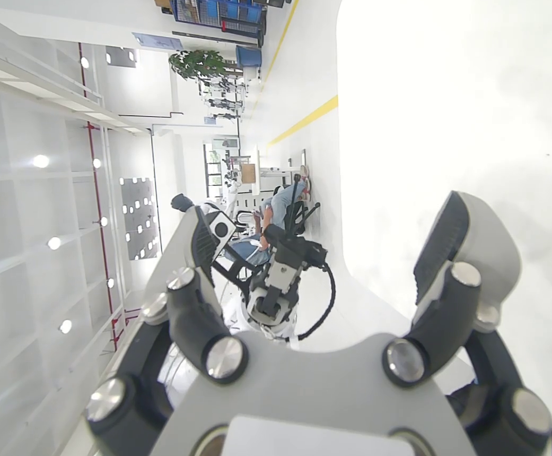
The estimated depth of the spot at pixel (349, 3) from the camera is 38.3 cm.
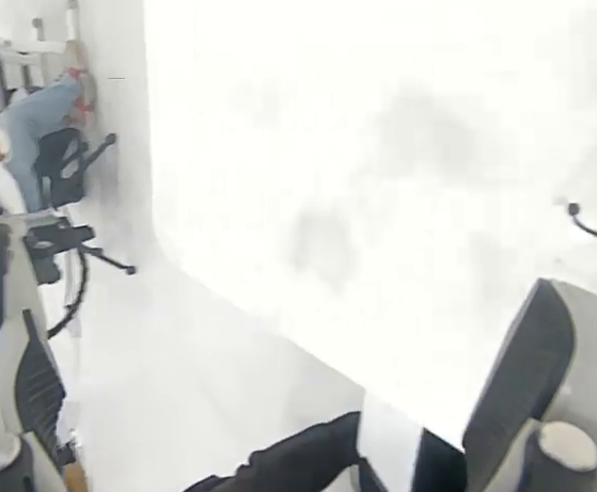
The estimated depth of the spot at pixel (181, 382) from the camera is 231.3 cm.
